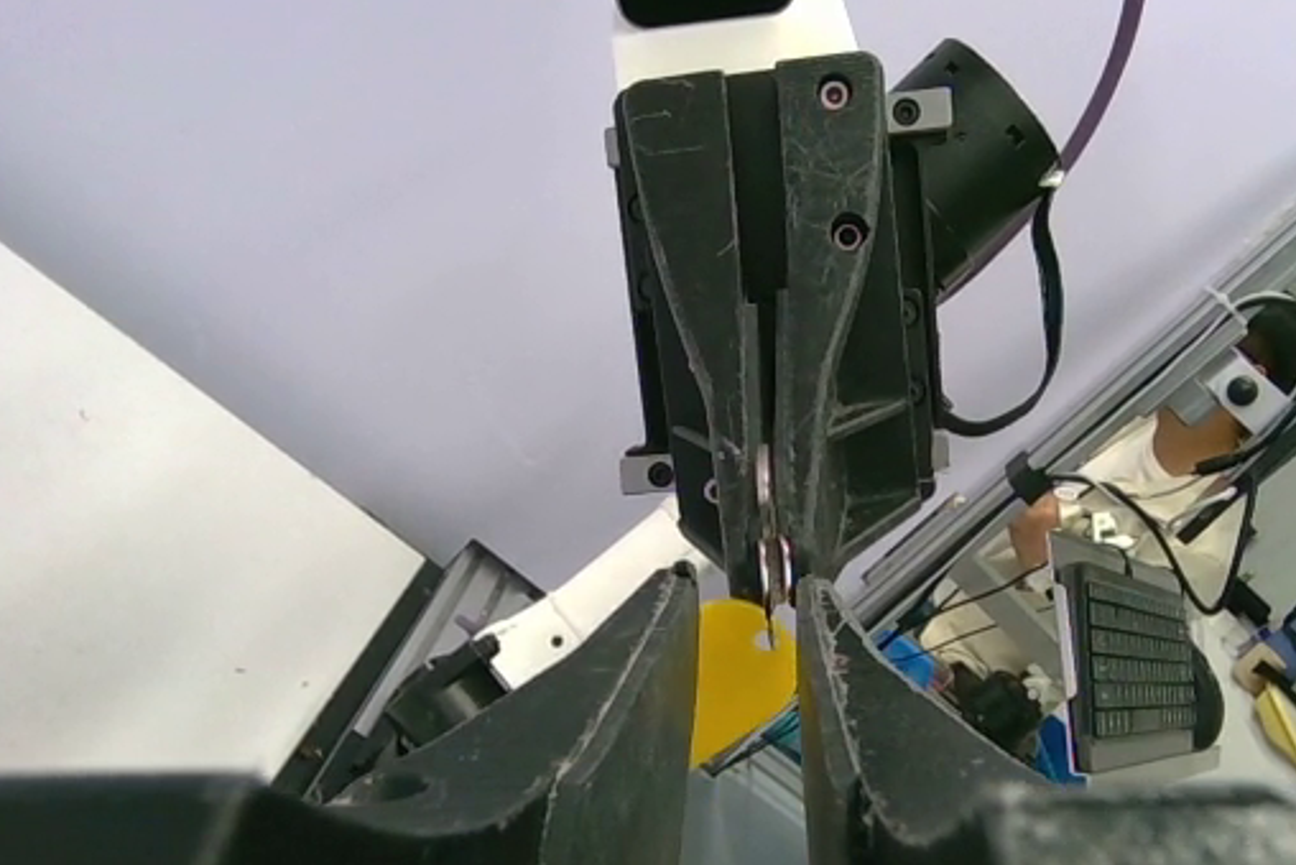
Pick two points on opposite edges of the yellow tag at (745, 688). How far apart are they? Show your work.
Actual size ~ 2.1 cm
Edge pixels: (742, 739), (750, 604)
Size in the image = sqrt((750 - 742)**2 + (739 - 604)**2) = 135 px
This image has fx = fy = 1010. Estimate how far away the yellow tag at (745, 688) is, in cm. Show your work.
Distance from the camera = focal length * actual size / size in the image = 1010 * 2.1 / 135 = 15.7 cm
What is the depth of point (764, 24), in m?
0.232
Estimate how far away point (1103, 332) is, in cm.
79.2
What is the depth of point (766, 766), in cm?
101.1
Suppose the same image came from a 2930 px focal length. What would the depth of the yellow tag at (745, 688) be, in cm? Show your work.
Distance from the camera = focal length * actual size / size in the image = 2930 * 2.1 / 135 = 45.6 cm
